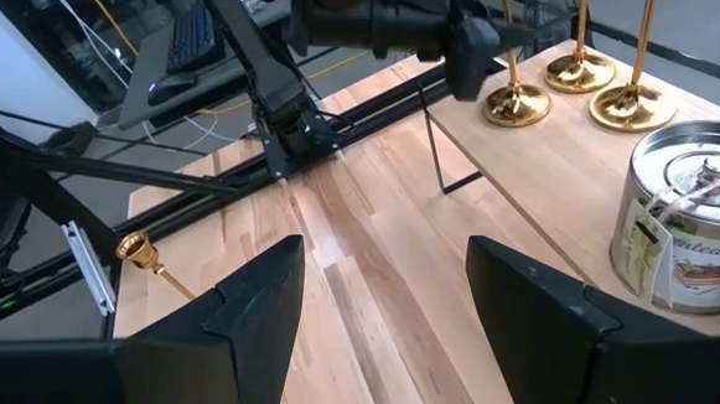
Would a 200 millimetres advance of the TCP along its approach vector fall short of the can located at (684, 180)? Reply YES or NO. NO
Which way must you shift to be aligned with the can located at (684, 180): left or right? right
